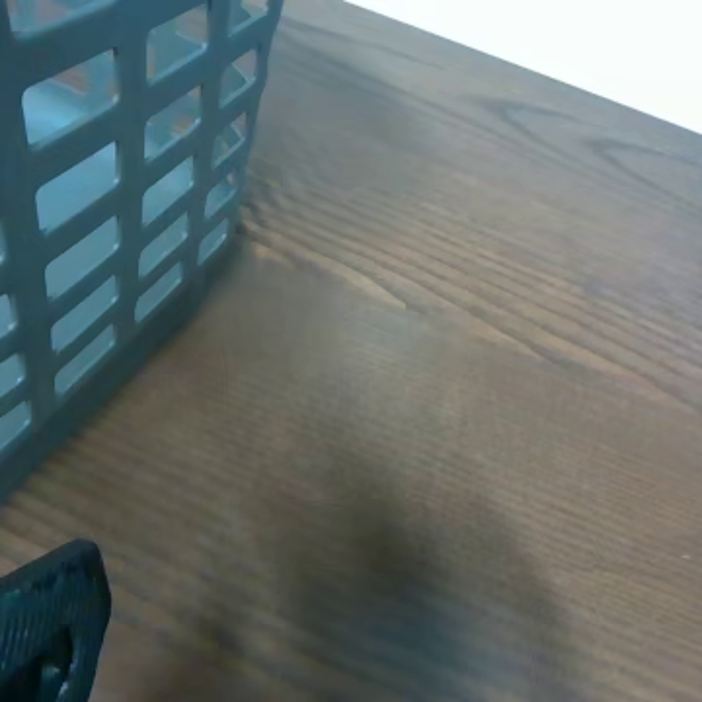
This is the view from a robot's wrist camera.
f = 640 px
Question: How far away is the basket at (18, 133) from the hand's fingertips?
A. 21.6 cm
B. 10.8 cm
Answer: B

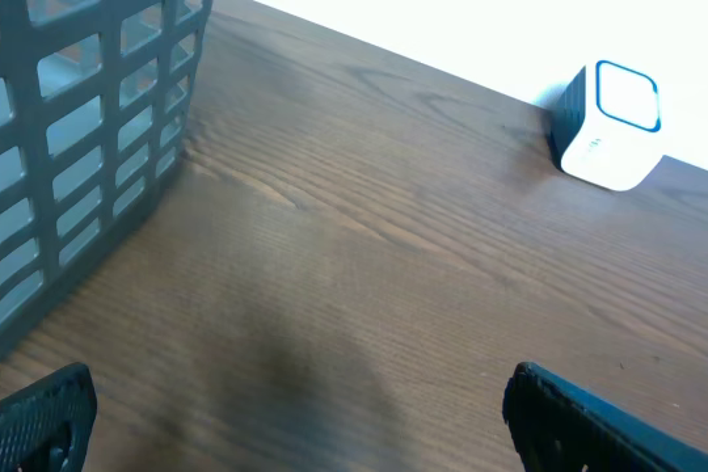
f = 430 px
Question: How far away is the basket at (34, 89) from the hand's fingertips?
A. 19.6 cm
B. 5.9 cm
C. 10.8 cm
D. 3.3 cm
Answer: C

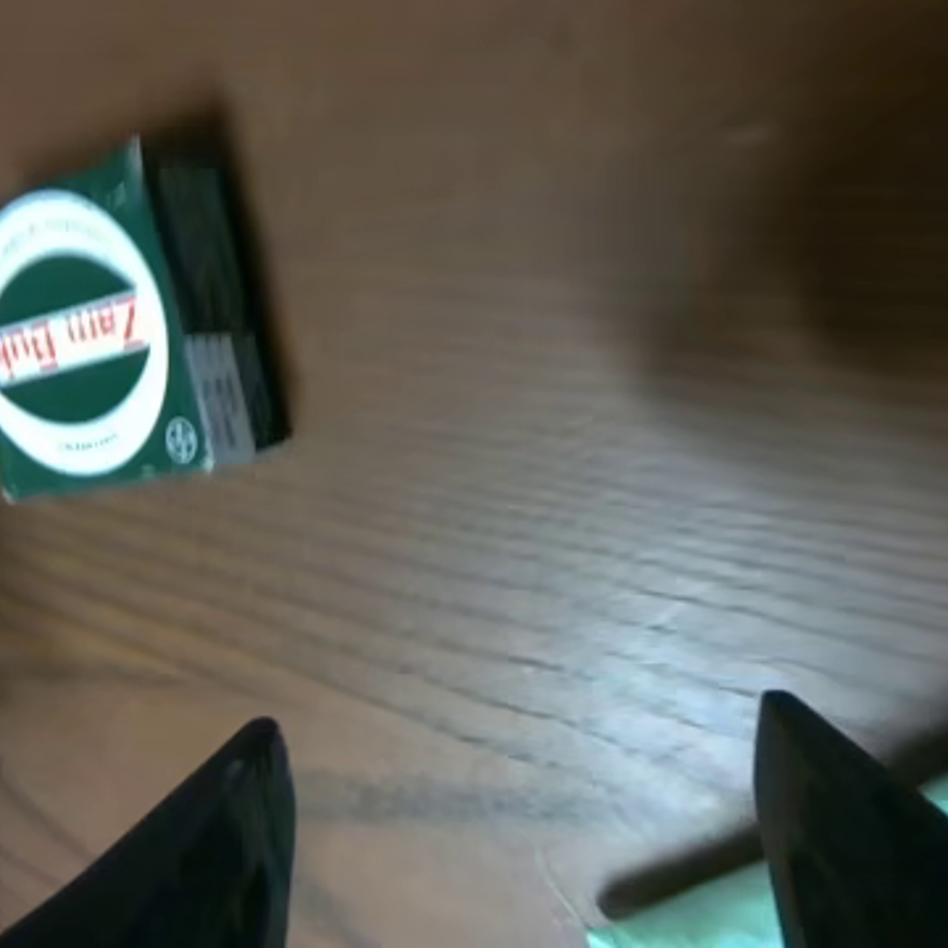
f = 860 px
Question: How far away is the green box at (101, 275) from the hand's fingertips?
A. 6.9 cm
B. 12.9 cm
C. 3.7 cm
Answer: B

